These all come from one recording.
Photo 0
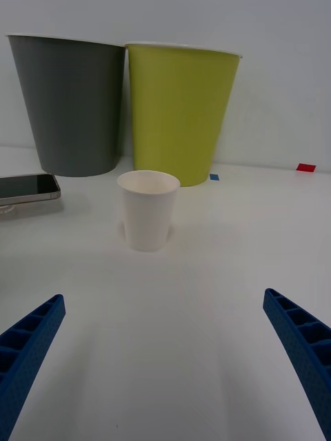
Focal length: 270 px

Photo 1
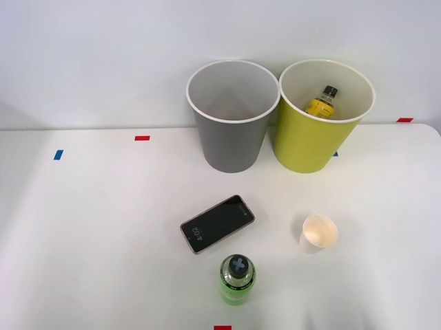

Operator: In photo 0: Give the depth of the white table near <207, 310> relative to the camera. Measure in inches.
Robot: 10.2 in
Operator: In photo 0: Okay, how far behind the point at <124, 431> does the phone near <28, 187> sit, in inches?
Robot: 8.3 in
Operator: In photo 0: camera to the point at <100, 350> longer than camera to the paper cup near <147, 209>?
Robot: No
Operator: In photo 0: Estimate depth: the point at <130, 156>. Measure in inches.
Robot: 26.2 in
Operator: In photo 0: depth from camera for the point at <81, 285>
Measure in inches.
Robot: 10.8 in
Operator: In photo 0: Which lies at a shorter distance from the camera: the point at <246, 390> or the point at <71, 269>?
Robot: The point at <246, 390>
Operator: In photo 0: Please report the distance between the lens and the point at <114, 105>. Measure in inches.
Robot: 19.8 in
